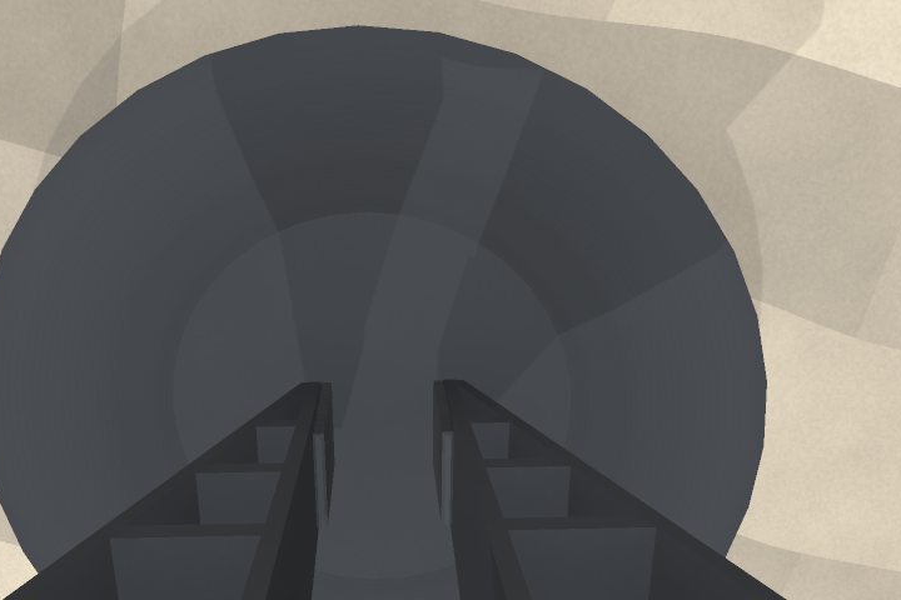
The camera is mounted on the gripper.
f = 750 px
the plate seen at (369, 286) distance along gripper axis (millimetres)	6
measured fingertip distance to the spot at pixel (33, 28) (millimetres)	97
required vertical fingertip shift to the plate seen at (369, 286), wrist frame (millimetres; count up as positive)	+26
